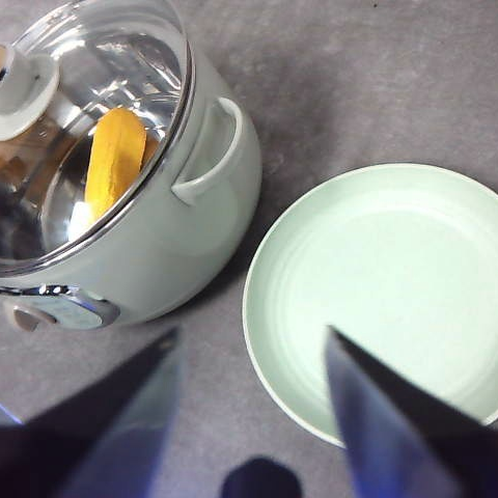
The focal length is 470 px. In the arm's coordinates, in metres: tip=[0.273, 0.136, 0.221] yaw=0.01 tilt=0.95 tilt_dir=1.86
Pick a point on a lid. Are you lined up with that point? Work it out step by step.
Lid: pixel (21, 199)
Spot straight below the gripper: (366, 442)
Offset right in the image ~ -0.285 m
Offset up in the image ~ 0.213 m
Image right, in the arm's axes = (cos(yaw), sin(yaw)) = (cos(0.01), sin(0.01)) = (1.000, 0.010)
Image up, in the arm's axes = (-sin(yaw), cos(yaw)) = (-0.010, 1.000)
Move = offset right * image right + offset up * image up = -0.285 * (1.000, 0.010) + 0.213 * (-0.010, 1.000) = (-0.287, 0.210) m
New position = tip + move = (0.273, 0.136) + (-0.287, 0.210) = (-0.014, 0.346) m
Length of the move = sqrt((-0.287)**2 + 0.210**2) = 0.356 m
Lined up (within 0.02 m)? 0.356 >= 0.02, so no
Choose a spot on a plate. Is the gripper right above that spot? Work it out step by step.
Plate: pixel (408, 256)
Spot straight below the gripper: (366, 442)
Offset right in the image ~ 0.045 m
Offset up in the image ~ 0.122 m
Image right, in the arm's axes = (cos(yaw), sin(yaw)) = (cos(0.01), sin(0.01)) = (1.000, 0.010)
Image up, in the arm's axes = (-sin(yaw), cos(yaw)) = (-0.010, 1.000)
Move = offset right * image right + offset up * image up = 0.045 * (1.000, 0.010) + 0.122 * (-0.010, 1.000) = (0.044, 0.122) m
New position = tip + move = (0.273, 0.136) + (0.044, 0.122) = (0.317, 0.258) m
Length of the move = sqrt(0.044**2 + 0.122**2) = 0.130 m
Lined up (within 0.02 m)? 0.130 >= 0.02, so no
